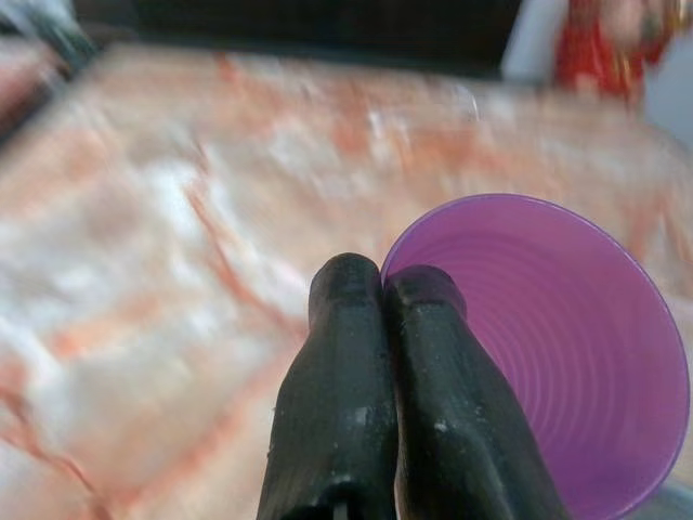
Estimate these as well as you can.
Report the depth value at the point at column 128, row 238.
Approx. 36.0 centimetres
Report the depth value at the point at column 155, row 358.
Approx. 28.3 centimetres
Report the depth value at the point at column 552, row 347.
Approx. 13.0 centimetres
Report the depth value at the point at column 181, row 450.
Approx. 24.3 centimetres
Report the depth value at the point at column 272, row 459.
Approx. 6.1 centimetres
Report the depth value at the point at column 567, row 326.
Approx. 12.6 centimetres
